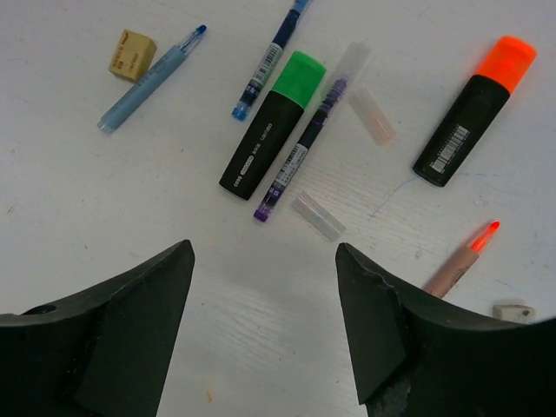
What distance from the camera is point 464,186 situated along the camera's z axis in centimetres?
22.8

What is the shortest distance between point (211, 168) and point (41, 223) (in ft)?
0.44

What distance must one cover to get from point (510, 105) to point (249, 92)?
17.8 centimetres

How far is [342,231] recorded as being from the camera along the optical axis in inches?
9.14

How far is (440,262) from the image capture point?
0.23m

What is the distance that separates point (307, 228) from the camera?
0.23 metres

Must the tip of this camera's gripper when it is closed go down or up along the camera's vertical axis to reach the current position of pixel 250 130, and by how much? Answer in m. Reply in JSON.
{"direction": "up", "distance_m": 0.073}

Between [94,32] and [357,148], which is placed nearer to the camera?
[357,148]

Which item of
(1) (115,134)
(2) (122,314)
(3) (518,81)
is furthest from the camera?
(1) (115,134)

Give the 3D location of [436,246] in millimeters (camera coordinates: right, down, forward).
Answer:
(106, 22, 227)

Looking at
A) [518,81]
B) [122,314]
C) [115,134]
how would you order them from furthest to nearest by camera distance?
[115,134]
[518,81]
[122,314]

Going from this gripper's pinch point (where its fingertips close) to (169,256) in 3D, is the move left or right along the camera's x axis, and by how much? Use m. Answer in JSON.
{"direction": "left", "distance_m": 0.032}

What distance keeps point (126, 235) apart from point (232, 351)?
11.2 centimetres

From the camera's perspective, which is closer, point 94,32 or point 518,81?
point 518,81

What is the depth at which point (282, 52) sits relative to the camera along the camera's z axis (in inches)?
9.58

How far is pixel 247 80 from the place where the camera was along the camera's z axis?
9.64 inches

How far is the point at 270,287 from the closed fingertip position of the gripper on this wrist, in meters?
0.09

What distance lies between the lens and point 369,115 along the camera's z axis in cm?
22.9

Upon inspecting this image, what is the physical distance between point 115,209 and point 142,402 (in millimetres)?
181

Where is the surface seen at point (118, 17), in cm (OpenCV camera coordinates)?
(-12.1, -14.9, 25.5)

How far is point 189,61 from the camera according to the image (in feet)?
0.82

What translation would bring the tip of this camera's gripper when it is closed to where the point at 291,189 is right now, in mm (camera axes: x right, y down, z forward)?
(15, -33, 88)

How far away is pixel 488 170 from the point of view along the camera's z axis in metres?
0.23

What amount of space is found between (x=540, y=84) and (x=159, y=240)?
284 mm

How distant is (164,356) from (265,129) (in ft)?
0.52

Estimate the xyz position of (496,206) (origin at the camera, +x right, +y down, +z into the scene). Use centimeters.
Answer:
(14.6, -0.5, 22.6)
